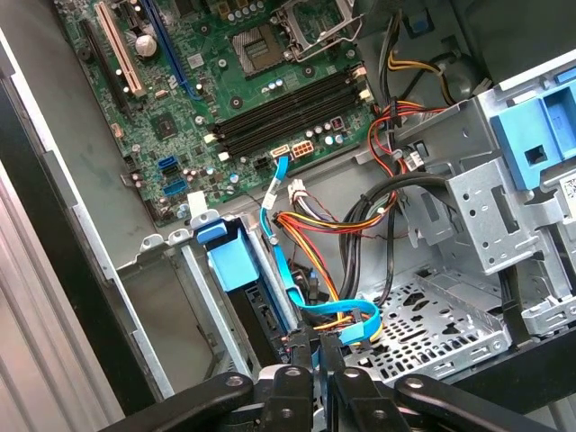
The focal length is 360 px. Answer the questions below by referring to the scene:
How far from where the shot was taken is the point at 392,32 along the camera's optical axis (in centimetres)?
32.4

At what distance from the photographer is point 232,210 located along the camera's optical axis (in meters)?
0.354

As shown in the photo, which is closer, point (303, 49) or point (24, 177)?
point (24, 177)

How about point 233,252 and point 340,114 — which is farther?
point 340,114

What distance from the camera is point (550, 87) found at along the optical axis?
197 mm

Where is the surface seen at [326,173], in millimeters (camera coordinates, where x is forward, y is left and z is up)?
(360, -39, 48)

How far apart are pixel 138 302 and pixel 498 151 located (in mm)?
259

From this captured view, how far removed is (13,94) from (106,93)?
0.532ft

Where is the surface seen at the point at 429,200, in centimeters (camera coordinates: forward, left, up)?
(30.6, -12.2, 1.7)

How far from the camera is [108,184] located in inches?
11.63

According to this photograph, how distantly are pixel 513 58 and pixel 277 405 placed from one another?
34.7cm

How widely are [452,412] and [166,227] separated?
0.315m

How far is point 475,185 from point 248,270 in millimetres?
140

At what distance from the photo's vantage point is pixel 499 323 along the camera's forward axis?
21.1 centimetres

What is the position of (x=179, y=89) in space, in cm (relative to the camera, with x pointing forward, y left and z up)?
(34.0, 10.4, 12.5)

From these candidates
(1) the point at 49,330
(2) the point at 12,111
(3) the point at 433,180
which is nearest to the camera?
(2) the point at 12,111

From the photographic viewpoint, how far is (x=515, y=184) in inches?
8.00

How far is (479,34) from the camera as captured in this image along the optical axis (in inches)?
13.07

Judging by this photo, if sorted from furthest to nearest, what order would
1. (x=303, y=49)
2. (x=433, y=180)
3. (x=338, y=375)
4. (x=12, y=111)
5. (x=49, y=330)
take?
(x=49, y=330) > (x=303, y=49) > (x=433, y=180) > (x=12, y=111) > (x=338, y=375)

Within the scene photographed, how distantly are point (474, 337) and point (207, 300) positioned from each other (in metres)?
0.170

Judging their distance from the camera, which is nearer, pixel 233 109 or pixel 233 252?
pixel 233 252

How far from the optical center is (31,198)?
18.6 centimetres

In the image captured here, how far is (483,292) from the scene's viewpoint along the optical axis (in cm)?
27.8
